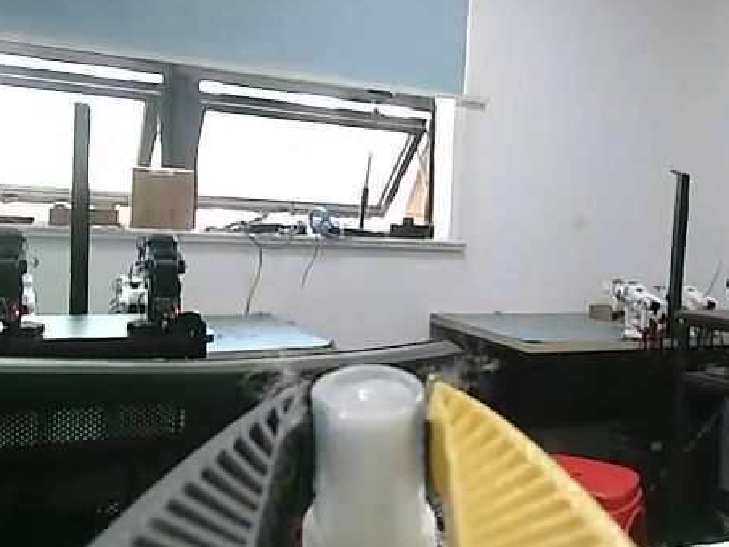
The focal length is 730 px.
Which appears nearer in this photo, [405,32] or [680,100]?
[405,32]

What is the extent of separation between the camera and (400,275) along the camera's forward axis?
99.73 inches

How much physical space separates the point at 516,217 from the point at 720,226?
36.62 inches

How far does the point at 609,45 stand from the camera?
2.789 m

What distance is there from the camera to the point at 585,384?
2.582m

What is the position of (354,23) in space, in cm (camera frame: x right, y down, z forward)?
(-3.3, -79.5, 228.8)

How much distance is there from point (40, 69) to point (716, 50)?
2.575 meters

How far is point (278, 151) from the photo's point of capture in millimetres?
2394

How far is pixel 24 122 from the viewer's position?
2.062m

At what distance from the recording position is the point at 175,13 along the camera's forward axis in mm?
2078

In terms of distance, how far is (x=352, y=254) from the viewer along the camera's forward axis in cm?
244.3

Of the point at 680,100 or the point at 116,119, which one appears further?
the point at 680,100

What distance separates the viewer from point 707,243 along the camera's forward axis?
3.008 m

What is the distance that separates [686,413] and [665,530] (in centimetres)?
38.8

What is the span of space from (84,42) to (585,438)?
2.074 m

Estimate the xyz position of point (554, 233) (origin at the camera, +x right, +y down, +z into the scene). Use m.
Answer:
(0.733, -0.155, 2.798)
